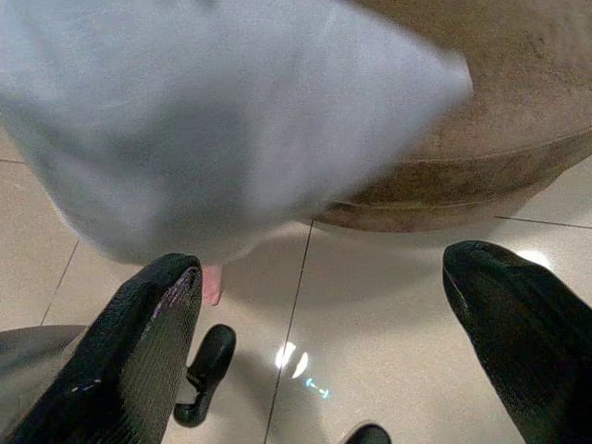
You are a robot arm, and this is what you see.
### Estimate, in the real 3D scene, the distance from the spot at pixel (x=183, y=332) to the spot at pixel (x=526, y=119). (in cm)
45.0

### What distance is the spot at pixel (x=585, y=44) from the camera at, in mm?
425

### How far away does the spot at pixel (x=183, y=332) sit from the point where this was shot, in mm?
89

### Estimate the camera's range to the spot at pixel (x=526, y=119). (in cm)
41.1

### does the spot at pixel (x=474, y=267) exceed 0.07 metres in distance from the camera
yes

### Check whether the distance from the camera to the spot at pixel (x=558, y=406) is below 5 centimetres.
no

